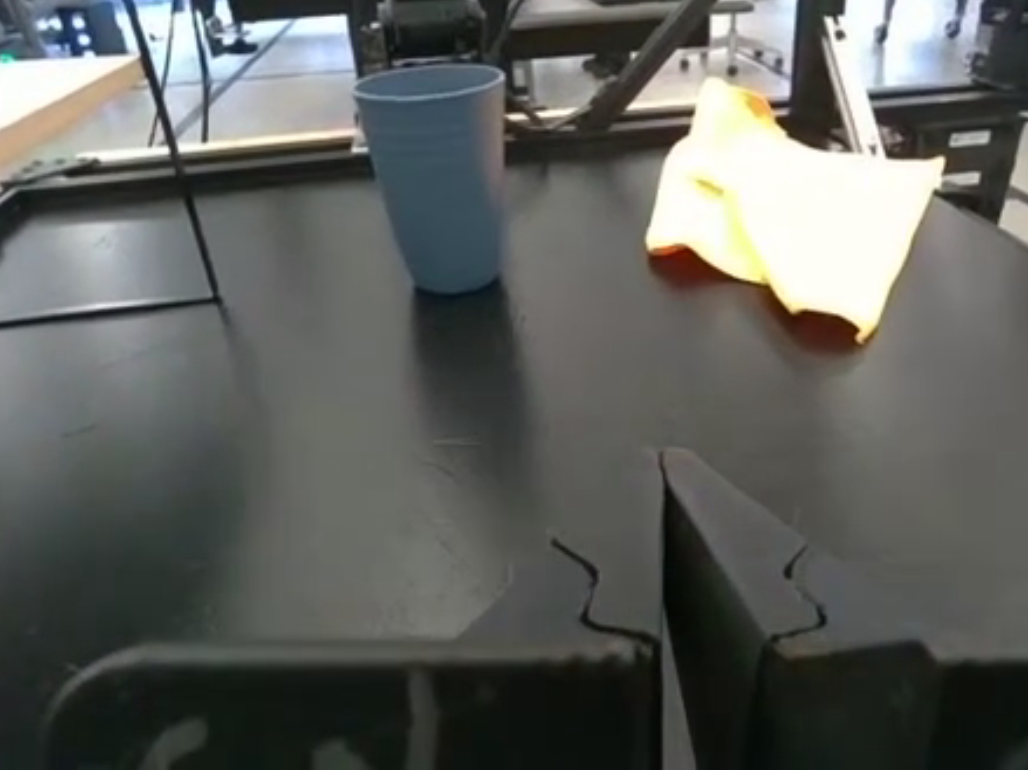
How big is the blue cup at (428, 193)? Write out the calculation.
Physical size ~ 13.7 cm
Edges: (428, 66), (428, 291)
Size in pixels = 291 - 66 = 225 px
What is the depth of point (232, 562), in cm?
28.7
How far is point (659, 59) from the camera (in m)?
0.71
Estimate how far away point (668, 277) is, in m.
0.48
